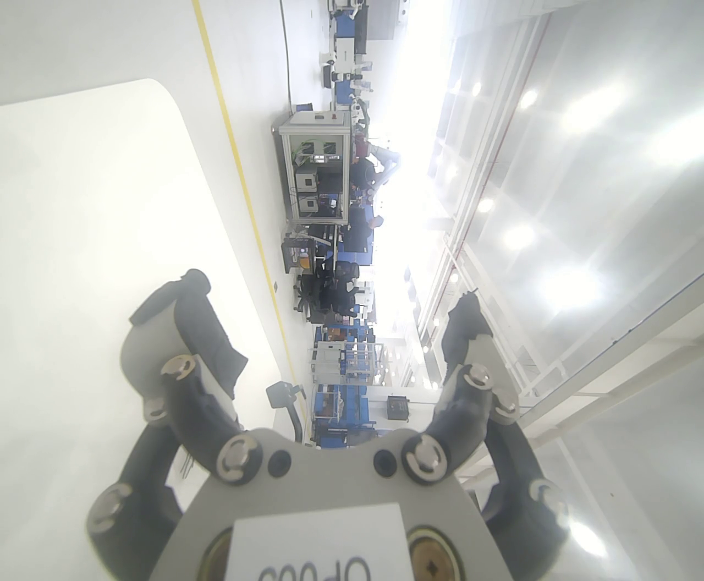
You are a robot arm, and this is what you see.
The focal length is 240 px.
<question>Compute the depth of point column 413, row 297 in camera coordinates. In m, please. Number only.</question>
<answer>8.03</answer>
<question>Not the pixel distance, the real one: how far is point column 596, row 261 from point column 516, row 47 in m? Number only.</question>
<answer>4.65</answer>
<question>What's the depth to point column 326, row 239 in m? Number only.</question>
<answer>3.85</answer>
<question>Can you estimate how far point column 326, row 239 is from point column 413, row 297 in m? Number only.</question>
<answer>5.05</answer>
